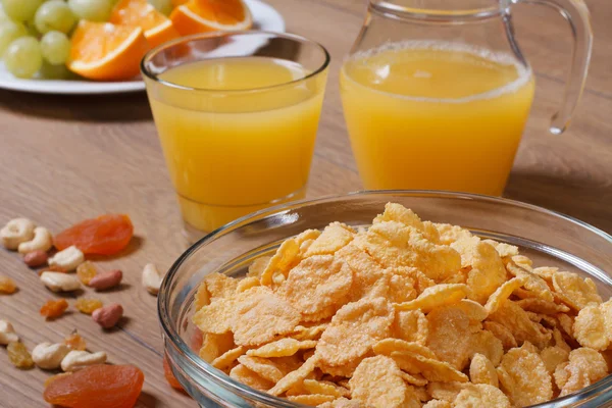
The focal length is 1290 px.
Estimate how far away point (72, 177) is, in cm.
66.7
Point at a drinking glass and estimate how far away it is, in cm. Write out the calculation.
Position in the image: (236, 119)
Opposite edges: (211, 230), (256, 32)
Size in the image = sqrt((256 - 211)**2 + (230 - 32)**2) = 203 px
Actual size ~ 9.6 cm
Depth = focal length * actual size / size in the image = 1290 * 9.6 / 203 = 61.0 cm
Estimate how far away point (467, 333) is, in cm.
45.0
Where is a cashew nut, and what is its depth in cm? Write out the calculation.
Position in the image: (82, 360)
Opposite edges: (61, 363), (105, 355)
Size in the image = sqrt((105 - 61)**2 + (363 - 355)**2) = 45 px
Actual size ~ 1.8 cm
Depth = focal length * actual size / size in the image = 1290 * 1.8 / 45 = 51.6 cm
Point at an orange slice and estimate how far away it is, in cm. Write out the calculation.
Position in the image: (106, 51)
Opposite edges: (70, 51), (148, 49)
Size in the image = sqrt((148 - 70)**2 + (51 - 49)**2) = 78 px
Actual size ~ 4.5 cm
Depth = focal length * actual size / size in the image = 1290 * 4.5 / 78 = 74.4 cm
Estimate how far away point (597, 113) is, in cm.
72.0
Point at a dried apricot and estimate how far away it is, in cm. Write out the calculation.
Position in the image: (98, 235)
Opposite edges: (53, 242), (133, 230)
Size in the image = sqrt((133 - 53)**2 + (242 - 230)**2) = 81 px
Actual size ~ 3.8 cm
Depth = focal length * actual size / size in the image = 1290 * 3.8 / 81 = 60.5 cm
